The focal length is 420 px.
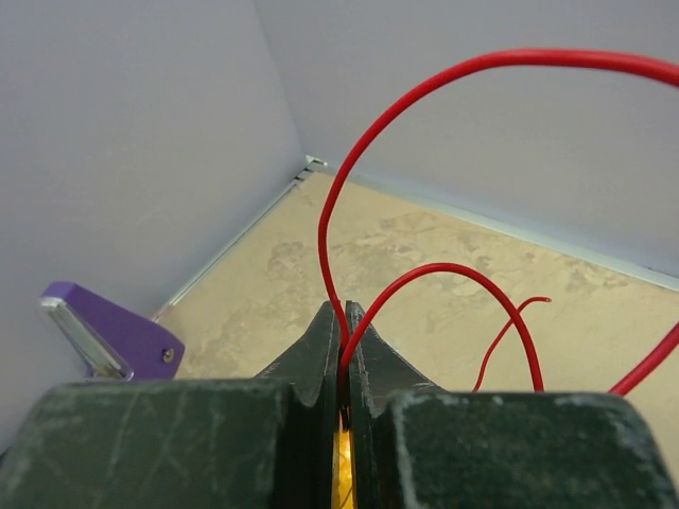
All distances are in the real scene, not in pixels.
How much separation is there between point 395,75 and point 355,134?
158mm

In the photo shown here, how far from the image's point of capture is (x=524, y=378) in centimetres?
49.5

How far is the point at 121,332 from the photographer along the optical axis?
527 mm

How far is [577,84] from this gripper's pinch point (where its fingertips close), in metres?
0.461

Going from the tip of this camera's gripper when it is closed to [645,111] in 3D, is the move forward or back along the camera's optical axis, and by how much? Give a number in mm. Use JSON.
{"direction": "forward", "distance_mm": 290}

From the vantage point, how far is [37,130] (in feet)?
1.691

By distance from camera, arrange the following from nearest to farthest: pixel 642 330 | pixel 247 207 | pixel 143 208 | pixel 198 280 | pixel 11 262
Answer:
1. pixel 642 330
2. pixel 11 262
3. pixel 143 208
4. pixel 198 280
5. pixel 247 207

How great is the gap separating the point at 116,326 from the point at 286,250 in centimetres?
29.0

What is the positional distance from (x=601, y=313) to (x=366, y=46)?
48.8cm

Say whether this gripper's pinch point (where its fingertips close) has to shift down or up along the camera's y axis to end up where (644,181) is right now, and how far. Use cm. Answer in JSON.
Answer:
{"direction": "up", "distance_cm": 11.2}

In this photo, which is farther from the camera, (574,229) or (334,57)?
(334,57)

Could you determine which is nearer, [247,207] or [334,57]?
[334,57]

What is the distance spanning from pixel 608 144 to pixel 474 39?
7.97 inches

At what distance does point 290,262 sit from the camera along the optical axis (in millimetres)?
698

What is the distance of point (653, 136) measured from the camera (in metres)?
0.451

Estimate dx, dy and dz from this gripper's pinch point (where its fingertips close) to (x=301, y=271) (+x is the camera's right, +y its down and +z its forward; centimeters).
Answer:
(-7.4, 0.0, 53.1)

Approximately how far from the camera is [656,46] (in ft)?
1.307

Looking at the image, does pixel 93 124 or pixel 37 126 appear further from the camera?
pixel 93 124

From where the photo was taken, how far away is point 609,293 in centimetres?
54.0

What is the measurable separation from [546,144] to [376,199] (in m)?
0.302

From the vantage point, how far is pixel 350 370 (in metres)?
0.088

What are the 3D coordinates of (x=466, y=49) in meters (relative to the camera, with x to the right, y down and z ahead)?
(0.148, -0.265, 0.518)

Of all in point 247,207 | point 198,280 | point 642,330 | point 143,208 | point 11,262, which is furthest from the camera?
point 247,207

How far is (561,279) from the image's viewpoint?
56.8cm

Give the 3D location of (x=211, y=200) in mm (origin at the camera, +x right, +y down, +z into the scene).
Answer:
(-247, -109, 755)

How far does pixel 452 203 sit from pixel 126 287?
0.558 metres

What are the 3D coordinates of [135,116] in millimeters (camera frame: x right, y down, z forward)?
(-308, -210, 599)
